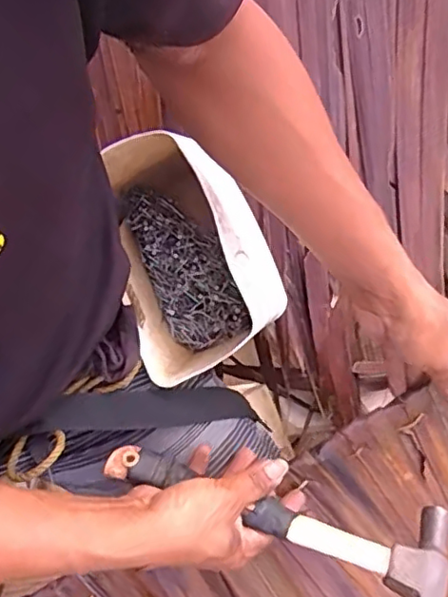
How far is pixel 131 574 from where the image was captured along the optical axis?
0.512m

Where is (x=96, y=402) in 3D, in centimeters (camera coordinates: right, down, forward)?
(-10.2, 8.3, 47.4)

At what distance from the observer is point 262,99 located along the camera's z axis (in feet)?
1.250

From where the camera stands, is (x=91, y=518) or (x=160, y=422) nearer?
(x=91, y=518)

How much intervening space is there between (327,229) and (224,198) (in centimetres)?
10.8

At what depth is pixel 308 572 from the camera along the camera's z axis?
51.1cm

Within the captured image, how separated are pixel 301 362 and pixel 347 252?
0.785ft

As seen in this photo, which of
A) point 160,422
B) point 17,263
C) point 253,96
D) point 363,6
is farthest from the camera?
point 363,6

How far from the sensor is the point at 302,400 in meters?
0.661

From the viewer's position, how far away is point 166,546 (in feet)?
1.292

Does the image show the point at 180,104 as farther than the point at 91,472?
No

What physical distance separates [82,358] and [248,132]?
202 mm

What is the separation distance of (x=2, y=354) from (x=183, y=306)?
0.803 feet

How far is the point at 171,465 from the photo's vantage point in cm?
46.3

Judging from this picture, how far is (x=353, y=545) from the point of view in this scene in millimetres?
439

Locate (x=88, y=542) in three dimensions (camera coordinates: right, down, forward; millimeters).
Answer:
(-86, 155, 380)

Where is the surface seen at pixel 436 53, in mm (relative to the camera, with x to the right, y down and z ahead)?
(208, -241, 593)

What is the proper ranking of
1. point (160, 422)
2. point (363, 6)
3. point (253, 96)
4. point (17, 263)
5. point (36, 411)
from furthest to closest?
point (363, 6), point (160, 422), point (36, 411), point (253, 96), point (17, 263)

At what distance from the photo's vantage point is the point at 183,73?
37.3 centimetres

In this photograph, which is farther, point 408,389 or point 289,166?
point 408,389

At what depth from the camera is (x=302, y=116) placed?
0.394 meters

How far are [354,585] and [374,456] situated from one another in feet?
0.377

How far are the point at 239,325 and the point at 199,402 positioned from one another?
3.38 inches
